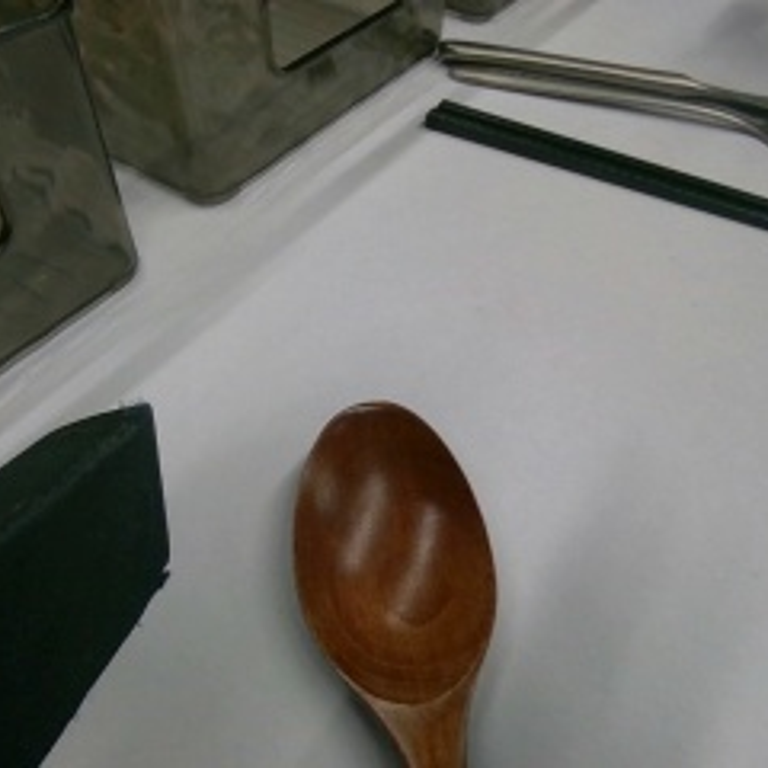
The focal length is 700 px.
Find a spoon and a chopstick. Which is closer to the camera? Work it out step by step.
Spoon: at (395, 561), depth ~ 15.1 cm
Chopstick: at (459, 120), depth ~ 27.0 cm
Compare the depths: 15.1 < 27.0
Answer: spoon
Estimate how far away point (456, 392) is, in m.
0.19
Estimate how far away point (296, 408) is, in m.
0.18
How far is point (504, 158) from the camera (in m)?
0.26
